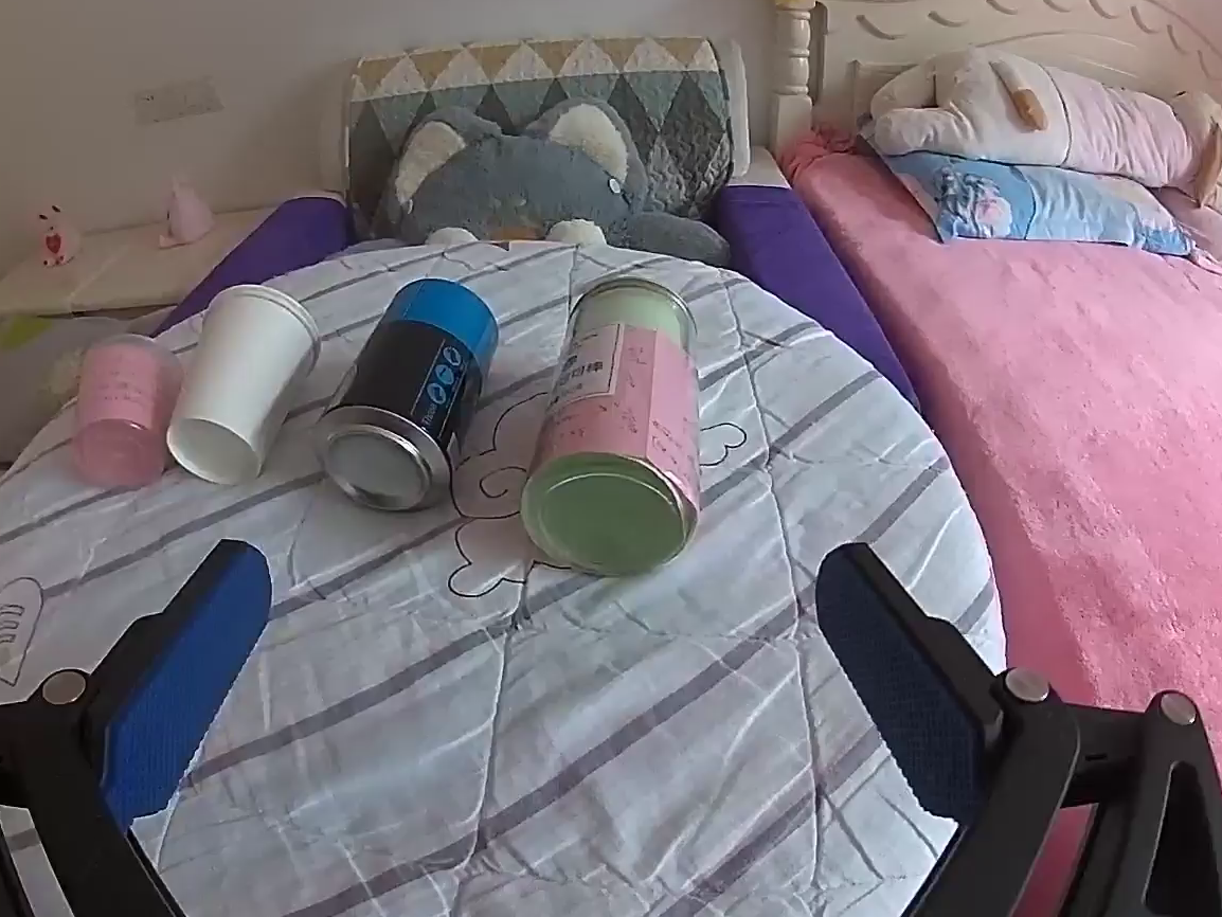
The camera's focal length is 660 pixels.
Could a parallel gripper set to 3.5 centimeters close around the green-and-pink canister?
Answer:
no
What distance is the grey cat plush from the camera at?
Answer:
94.6 centimeters
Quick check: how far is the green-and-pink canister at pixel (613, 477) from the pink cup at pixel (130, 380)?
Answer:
26.0 centimeters
